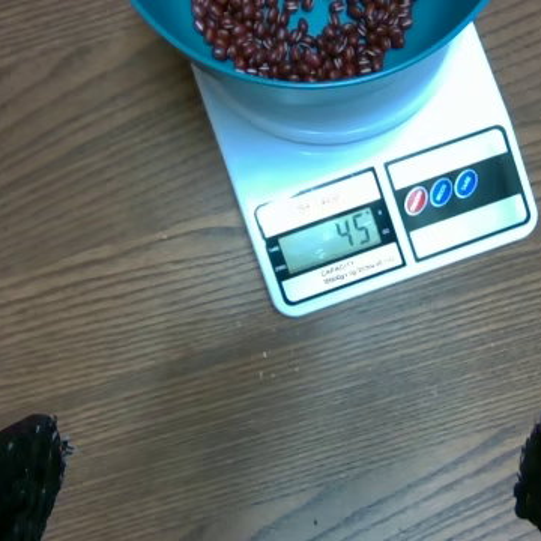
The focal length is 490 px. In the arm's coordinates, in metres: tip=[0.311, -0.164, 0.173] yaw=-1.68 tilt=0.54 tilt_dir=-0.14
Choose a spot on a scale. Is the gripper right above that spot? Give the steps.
Scale: at (386, 205)
Where the gripper would land: (293, 360)
Offset right in the picture ≈ 0.048 m
Offset up in the picture ≈ 0.084 m
Picture right, in the arm's axes = (cos(yaw), sin(yaw)) = (cos(-1.68), sin(-1.68)) = (-0.109, -0.994)
Picture up, in the arm's axes = (-sin(yaw), cos(yaw)) = (0.994, -0.109)
Move = offset right × picture right + offset up × picture up = 0.048 × (-0.109, -0.994) + 0.084 × (0.994, -0.109) = (0.078, -0.057) m
Target = tip + move = (0.311, -0.164) + (0.078, -0.057) = (0.389, -0.221) m
Length of the move = √(0.078² + (-0.057)²) = 0.097 m
Lined up (within 0.02 m)? 0.097 ≥ 0.02, so no
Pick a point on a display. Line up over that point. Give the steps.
Display: at (344, 235)
Where the gripper would land: (293, 360)
Offset right in the picture ≈ 0.026 m
Offset up in the picture ≈ 0.067 m
Picture right, in the arm's axes = (cos(yaw), sin(yaw)) = (cos(-1.68), sin(-1.68)) = (-0.109, -0.994)
Picture up, in the arm's axes = (-sin(yaw), cos(yaw)) = (0.994, -0.109)
Move = offset right × picture right + offset up × picture up = 0.026 × (-0.109, -0.994) + 0.067 × (0.994, -0.109) = (0.064, -0.033) m
Target = tip + move = (0.311, -0.164) + (0.064, -0.033) = (0.375, -0.197) m
Length of the move = √(0.064² + (-0.033)²) = 0.072 m
Lined up already (within 0.02 m)? 0.072 ≥ 0.02, so no
